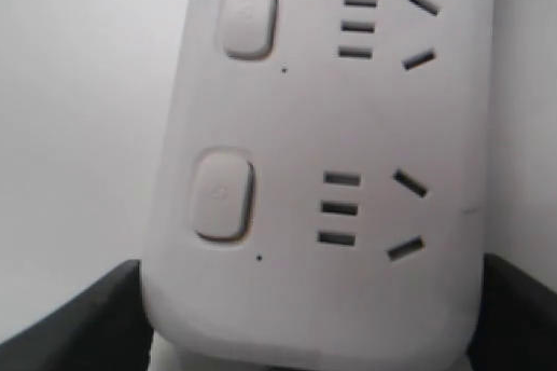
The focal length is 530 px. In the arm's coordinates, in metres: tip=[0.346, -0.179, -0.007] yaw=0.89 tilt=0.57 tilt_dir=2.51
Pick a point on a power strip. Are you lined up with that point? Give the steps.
Power strip: pixel (317, 231)
Going straight down, the gripper lands at: (311, 317)
Error right in the image ≈ 0.002 m
Error up in the image ≈ 0.017 m
Image right, in the arm's axes = (cos(yaw), sin(yaw)) = (cos(0.89), sin(0.89)) = (0.629, 0.777)
Image up, in the arm's axes = (-sin(yaw), cos(yaw)) = (-0.777, 0.629)
Move = error right * image right + error up * image up = 0.002 * (0.629, 0.777) + 0.017 * (-0.777, 0.629) = (-0.012, 0.012) m
Target = tip + move = (0.346, -0.179) + (-0.012, 0.012) = (0.334, -0.167) m
Length of the move = sqrt((-0.012)^2 + 0.012^2) = 0.017 m
Lined up (within 0.02 m)? 0.017 < 0.02, so yes
